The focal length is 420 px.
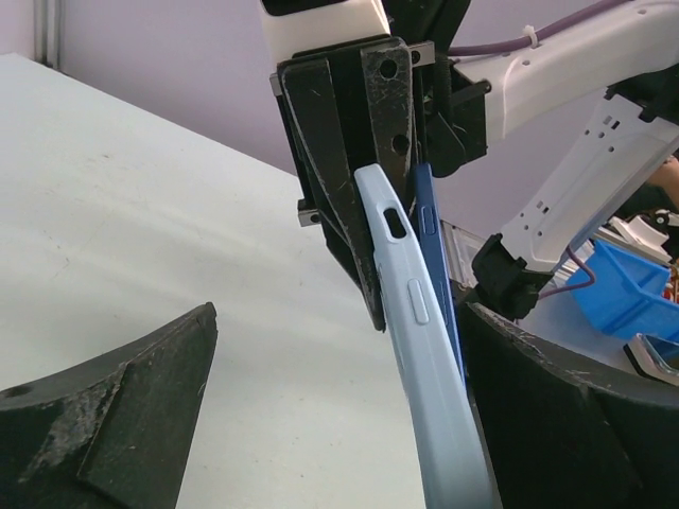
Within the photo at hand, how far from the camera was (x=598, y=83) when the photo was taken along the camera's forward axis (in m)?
0.330

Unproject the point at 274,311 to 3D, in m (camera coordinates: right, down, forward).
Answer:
(-0.078, 0.061, 0.472)

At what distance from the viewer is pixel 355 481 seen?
1.181 feet

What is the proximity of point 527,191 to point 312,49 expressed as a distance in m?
0.703

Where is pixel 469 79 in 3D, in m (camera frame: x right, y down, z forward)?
(0.095, -0.134, 0.309)

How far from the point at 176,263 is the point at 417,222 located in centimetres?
37.3

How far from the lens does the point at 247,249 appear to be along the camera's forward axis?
53.3 centimetres

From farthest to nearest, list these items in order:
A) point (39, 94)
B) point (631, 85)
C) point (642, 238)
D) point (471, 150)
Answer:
point (642, 238)
point (39, 94)
point (631, 85)
point (471, 150)

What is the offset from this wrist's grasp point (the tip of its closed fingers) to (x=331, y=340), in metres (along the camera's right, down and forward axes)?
(-0.012, 0.077, 0.325)

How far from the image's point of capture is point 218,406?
0.359 m

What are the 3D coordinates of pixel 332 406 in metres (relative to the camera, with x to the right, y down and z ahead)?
(-0.011, 0.147, 0.409)

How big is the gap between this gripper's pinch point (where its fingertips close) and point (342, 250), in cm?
8.3

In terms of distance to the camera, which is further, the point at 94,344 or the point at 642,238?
the point at 642,238

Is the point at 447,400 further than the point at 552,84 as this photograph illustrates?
No

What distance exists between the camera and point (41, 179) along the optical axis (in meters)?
0.471

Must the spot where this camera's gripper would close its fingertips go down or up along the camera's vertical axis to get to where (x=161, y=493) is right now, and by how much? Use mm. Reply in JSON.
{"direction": "down", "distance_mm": 40}

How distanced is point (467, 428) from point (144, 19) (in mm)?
805

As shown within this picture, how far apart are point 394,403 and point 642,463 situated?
406 millimetres

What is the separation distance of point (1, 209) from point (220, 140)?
41.7cm

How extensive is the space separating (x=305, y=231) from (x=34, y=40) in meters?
0.552

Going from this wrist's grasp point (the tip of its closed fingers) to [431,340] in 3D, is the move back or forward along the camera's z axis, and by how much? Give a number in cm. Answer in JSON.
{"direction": "back", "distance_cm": 4.5}

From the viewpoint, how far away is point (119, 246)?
1.467ft

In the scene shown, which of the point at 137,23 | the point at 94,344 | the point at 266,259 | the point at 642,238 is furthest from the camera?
the point at 642,238

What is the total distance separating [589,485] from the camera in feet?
0.240

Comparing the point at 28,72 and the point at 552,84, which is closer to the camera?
the point at 552,84

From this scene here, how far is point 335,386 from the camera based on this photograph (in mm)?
428

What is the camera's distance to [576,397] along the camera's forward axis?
0.075 meters
